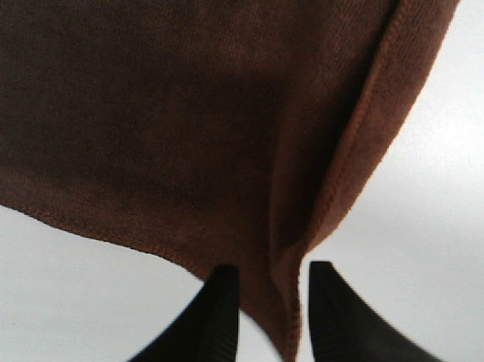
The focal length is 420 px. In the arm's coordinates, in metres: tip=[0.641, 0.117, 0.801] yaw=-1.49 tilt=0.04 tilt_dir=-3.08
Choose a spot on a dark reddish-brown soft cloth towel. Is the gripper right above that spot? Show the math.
Dark reddish-brown soft cloth towel: at (199, 134)
Where the gripper would land: (266, 202)
Gap right in the image ≈ -0.028 m
Gap up in the image ≈ 0.027 m
Image right, in the arm's axes = (cos(yaw), sin(yaw)) = (cos(-1.49), sin(-1.49)) = (0.081, -0.997)
Image up, in the arm's axes = (-sin(yaw), cos(yaw)) = (0.997, 0.081)
Move = gap right × image right + gap up × image up = -0.028 × (0.081, -0.997) + 0.027 × (0.997, 0.081) = (0.025, 0.030) m
New position = tip + move = (0.641, 0.117) + (0.025, 0.030) = (0.666, 0.147) m
Distance to move = √(0.025² + 0.030²) = 0.039 m
Lined up (within 0.02 m)? 0.039 ≥ 0.02, so no
